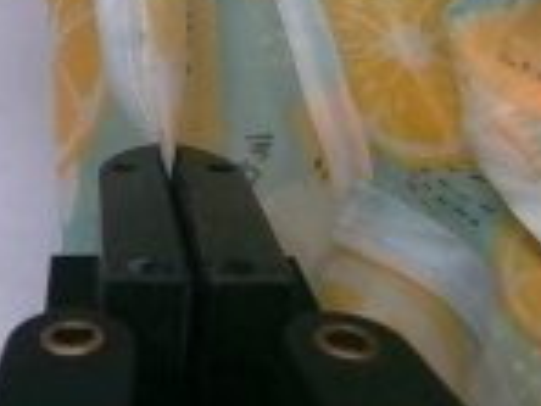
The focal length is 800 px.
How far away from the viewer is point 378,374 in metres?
0.07

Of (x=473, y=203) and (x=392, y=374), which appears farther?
(x=473, y=203)

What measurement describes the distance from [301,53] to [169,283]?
92mm

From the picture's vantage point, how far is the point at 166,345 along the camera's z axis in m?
0.08

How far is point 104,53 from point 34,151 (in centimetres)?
5.3

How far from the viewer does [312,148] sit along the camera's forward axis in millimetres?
149

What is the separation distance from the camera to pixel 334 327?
7.4 centimetres

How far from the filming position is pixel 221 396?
0.258 feet

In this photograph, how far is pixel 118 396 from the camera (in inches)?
2.39

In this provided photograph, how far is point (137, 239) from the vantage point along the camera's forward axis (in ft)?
0.27

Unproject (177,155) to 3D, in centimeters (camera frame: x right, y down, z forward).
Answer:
(-1.2, -0.6, 10.5)

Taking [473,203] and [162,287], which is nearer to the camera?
[162,287]

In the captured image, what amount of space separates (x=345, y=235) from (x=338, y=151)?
18 mm

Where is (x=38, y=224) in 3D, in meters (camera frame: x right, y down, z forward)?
(-0.047, 0.005, 0.156)

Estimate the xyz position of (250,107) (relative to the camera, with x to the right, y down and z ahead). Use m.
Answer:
(-0.004, -0.017, 0.148)

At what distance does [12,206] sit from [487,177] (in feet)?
0.29

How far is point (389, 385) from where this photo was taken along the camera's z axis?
67 mm

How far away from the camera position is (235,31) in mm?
156

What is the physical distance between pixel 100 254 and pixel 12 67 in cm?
10.2

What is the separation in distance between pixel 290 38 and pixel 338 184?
3.3 centimetres
